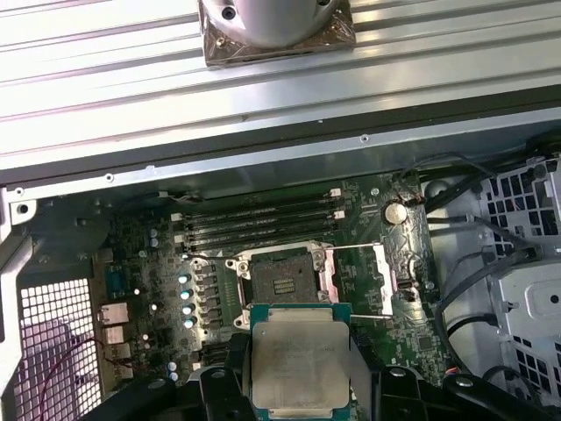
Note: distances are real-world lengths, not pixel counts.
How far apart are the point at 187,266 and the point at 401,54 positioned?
1.003 feet

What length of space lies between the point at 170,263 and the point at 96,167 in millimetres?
160

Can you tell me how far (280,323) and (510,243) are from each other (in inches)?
9.96

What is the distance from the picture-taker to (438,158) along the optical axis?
0.307 m

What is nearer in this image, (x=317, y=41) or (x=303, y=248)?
(x=303, y=248)

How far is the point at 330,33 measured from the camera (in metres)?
0.355

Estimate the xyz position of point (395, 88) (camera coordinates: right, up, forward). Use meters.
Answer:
(0.119, 0.128, 0.353)

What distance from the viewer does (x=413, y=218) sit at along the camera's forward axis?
1.075 feet

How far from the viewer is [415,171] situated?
33.1cm

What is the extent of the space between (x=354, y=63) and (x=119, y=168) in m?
0.275

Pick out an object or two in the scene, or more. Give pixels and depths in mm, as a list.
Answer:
- cover (383, 281): 324 mm

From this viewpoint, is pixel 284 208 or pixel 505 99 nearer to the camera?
pixel 505 99

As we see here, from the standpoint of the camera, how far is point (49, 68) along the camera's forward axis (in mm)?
358

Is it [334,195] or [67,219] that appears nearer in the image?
[67,219]

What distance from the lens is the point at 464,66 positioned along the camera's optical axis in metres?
0.349

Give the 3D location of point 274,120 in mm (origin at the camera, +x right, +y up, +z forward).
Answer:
(-4, 94, 351)

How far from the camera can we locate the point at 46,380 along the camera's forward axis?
0.748 ft

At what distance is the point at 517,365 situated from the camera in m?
0.321
